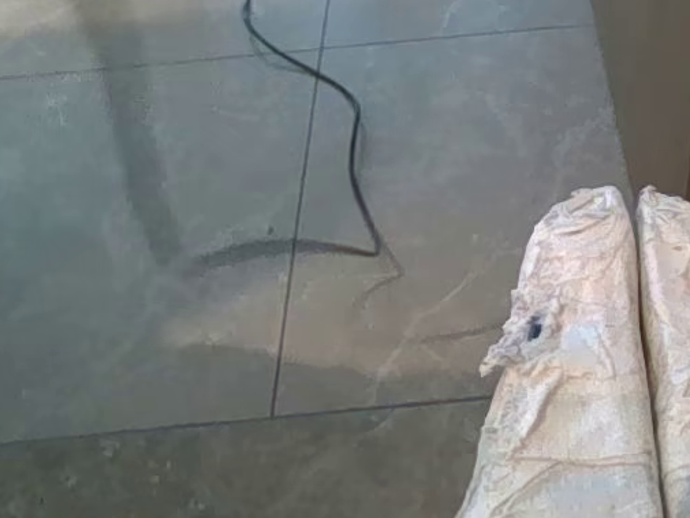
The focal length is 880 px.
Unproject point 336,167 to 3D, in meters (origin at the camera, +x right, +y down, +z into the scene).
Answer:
(-0.006, -0.115, 1.140)

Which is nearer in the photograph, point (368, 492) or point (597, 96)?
point (368, 492)

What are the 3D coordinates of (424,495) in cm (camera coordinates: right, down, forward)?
(7.4, 21.9, 82.0)

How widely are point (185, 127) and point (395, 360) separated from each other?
1.631ft

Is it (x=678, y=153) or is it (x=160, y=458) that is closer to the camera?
(x=678, y=153)

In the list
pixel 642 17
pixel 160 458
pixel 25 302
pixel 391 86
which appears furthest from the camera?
pixel 391 86

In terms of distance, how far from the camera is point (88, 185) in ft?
3.97

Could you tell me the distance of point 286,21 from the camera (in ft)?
4.50

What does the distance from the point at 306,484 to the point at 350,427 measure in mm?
69

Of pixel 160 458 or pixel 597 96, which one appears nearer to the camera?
pixel 160 458

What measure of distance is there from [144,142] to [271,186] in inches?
8.13

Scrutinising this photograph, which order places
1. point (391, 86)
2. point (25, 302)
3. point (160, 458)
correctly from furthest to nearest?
point (391, 86) → point (25, 302) → point (160, 458)

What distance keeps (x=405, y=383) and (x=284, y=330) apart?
0.15 m

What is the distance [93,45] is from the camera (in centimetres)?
141.8

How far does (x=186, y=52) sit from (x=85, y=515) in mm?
715

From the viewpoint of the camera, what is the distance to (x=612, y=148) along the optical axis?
106.4 centimetres

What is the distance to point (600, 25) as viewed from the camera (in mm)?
1158

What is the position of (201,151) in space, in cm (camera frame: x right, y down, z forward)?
(-17.7, -13.9, 120.9)

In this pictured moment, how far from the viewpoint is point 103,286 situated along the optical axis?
42.74 inches

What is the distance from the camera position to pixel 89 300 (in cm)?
107.4

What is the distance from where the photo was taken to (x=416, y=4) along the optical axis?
4.408 feet

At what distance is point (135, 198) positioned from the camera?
1.17 m

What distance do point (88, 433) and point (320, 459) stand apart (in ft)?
0.79
